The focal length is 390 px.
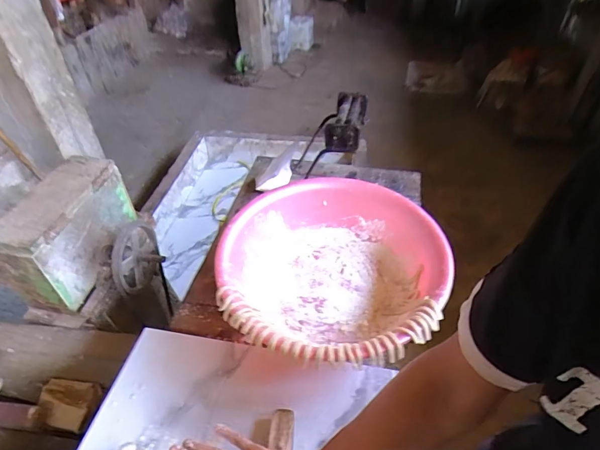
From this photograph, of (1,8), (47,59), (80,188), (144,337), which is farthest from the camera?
(47,59)

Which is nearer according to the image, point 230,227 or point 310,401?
point 310,401

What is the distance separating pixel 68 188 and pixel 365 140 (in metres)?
1.772

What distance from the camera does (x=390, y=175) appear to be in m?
1.058

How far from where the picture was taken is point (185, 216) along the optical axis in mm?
2241

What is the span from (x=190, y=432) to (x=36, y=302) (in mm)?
619

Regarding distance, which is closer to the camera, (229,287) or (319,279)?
(229,287)

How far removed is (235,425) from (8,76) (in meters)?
1.609

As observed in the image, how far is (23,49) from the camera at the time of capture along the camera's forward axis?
4.861 feet

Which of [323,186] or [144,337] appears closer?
[144,337]

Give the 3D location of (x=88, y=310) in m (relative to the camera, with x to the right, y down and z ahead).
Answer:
(-0.546, 0.220, 1.000)

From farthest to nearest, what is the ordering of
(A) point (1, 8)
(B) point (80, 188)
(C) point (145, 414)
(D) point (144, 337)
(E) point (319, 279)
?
(A) point (1, 8), (B) point (80, 188), (E) point (319, 279), (D) point (144, 337), (C) point (145, 414)

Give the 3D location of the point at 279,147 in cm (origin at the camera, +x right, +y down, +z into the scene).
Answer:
(-13.3, -50.8, 253.9)

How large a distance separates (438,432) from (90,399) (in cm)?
98.5

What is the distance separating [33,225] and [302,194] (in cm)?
60.4

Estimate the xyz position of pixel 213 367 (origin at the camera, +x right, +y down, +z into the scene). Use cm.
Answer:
(-15.0, 24.9, 67.8)

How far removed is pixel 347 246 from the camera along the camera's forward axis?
0.870 m

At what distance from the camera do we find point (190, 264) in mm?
2041

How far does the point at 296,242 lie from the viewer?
0.868 m

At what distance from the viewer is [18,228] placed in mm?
861

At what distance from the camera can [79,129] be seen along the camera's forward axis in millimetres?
1810

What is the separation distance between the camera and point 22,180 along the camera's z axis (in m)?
1.717

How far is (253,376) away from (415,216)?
1.428ft
